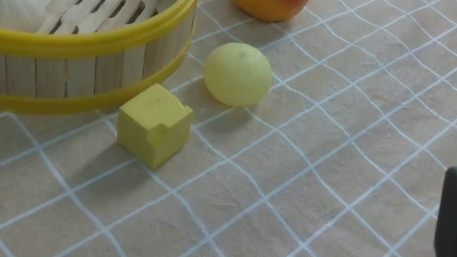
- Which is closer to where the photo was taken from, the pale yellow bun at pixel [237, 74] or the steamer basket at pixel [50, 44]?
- the steamer basket
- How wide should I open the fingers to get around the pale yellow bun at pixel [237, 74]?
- around 2.2 in
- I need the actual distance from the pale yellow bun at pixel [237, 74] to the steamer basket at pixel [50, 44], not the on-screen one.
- around 5.4 in
